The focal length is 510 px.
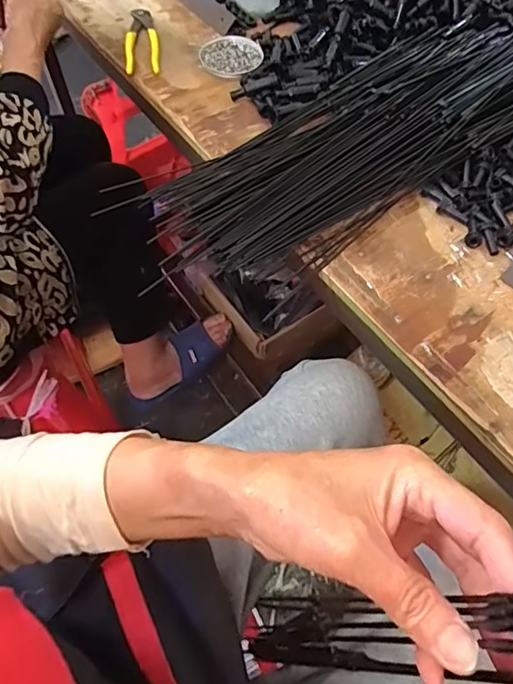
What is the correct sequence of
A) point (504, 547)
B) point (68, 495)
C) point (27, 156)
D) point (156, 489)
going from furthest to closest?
point (27, 156)
point (68, 495)
point (156, 489)
point (504, 547)

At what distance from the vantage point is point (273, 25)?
2.461 feet

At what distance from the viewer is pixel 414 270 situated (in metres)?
0.518

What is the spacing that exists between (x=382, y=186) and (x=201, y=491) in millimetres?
396

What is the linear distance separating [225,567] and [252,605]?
0.055m

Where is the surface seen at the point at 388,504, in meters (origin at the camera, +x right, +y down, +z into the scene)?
(0.061, 0.072, 0.239)

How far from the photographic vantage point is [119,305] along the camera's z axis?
4.472 ft

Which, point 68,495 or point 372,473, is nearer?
point 372,473

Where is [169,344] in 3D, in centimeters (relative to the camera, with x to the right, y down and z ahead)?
(-17.7, -0.2, 108.7)

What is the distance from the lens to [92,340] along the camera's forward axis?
1378 millimetres

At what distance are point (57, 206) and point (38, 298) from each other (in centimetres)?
19.3

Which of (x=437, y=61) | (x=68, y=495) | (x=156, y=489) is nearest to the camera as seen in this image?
(x=156, y=489)

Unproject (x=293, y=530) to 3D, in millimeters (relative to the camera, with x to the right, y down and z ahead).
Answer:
(18, 80, 236)

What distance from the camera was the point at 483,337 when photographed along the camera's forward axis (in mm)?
480

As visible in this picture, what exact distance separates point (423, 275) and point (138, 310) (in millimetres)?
987

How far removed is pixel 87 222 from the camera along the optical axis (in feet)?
2.964

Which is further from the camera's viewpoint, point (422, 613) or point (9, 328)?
point (9, 328)

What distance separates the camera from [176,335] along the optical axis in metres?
1.106

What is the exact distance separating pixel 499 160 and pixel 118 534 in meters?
0.540

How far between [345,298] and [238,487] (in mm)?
294

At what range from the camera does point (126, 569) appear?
0.476m

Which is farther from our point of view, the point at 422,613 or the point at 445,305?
the point at 445,305

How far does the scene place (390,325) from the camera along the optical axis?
49.1 cm
